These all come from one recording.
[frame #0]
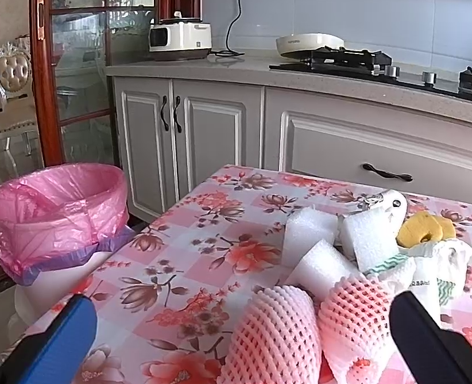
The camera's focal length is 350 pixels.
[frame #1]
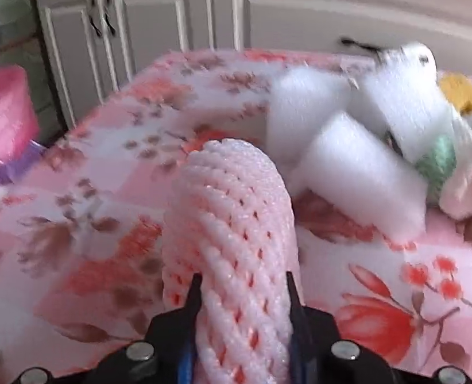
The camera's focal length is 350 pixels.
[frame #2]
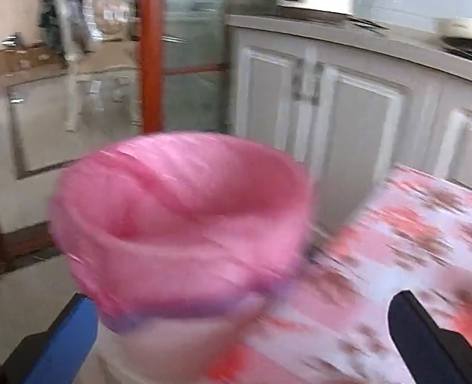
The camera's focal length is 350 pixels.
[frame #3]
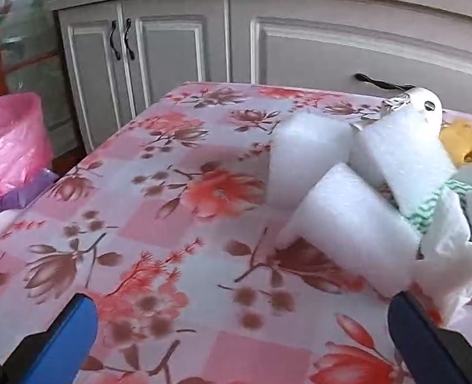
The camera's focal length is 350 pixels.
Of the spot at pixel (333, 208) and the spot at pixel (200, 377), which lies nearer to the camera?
The spot at pixel (200, 377)
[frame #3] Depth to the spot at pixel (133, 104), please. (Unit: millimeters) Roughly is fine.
Roughly 1075 millimetres
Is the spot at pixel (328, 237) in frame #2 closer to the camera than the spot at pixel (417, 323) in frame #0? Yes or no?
No
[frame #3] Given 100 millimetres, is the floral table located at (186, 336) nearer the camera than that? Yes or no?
No
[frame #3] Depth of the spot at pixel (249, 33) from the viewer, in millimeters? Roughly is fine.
Roughly 737 millimetres
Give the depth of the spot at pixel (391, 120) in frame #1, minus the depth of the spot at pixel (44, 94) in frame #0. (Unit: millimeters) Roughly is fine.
-1038 millimetres
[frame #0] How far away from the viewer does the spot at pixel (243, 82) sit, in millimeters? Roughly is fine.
Roughly 954 millimetres
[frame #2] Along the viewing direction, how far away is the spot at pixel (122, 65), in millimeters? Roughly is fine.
Roughly 2277 millimetres
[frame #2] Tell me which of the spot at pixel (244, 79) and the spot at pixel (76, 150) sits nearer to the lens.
The spot at pixel (244, 79)
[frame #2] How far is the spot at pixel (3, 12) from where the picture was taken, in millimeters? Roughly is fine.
Roughly 3778 millimetres
